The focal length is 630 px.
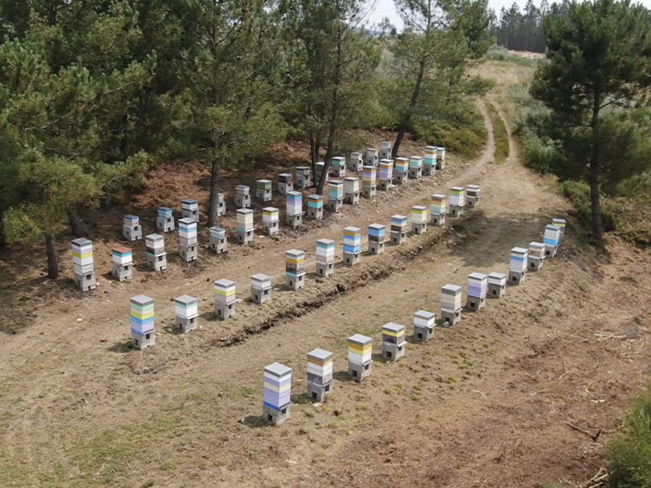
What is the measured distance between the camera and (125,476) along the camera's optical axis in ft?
26.3

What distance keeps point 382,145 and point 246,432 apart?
17.0 m

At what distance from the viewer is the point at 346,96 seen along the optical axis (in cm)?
1912

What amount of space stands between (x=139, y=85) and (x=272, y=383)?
8677 millimetres

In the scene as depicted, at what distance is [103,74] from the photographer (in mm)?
13494

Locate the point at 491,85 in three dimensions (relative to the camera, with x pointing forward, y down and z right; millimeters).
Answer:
(28872, -7219, 7539)

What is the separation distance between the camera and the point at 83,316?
12503 millimetres

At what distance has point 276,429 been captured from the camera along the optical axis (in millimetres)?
9165

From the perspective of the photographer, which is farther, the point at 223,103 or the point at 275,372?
the point at 223,103

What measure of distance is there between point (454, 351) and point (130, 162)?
8075 mm

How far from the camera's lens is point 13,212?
1192 cm

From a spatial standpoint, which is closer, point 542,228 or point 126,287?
point 126,287

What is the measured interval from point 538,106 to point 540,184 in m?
11.9

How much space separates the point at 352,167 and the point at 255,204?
5.41 m

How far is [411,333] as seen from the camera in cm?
1284

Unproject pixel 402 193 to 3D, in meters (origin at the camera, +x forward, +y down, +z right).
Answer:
(21.89, -1.76, 2.67)

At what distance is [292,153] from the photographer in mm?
25188

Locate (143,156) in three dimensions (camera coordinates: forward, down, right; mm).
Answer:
(14209, -1986, -4150)

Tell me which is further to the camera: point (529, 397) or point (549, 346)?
point (549, 346)

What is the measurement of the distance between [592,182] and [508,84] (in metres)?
31.0

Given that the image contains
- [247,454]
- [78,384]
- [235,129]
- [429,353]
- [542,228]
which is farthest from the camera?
[542,228]

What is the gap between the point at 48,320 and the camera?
40.1 feet

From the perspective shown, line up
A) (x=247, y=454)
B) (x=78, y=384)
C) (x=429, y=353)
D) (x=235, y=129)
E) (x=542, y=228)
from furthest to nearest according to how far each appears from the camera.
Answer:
(x=542, y=228) → (x=235, y=129) → (x=429, y=353) → (x=78, y=384) → (x=247, y=454)
